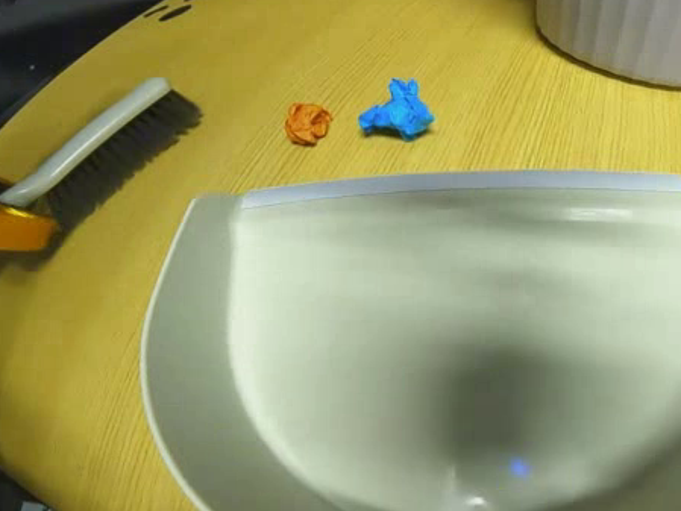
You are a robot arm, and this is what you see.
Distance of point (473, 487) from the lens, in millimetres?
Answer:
about 135 millimetres
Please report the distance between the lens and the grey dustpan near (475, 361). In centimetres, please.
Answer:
about 15.7 centimetres
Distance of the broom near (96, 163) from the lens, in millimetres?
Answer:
about 357 millimetres
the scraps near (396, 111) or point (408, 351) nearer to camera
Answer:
point (408, 351)
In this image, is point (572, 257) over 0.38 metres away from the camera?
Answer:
no
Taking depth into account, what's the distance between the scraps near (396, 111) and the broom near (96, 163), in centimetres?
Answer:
about 24.1 centimetres
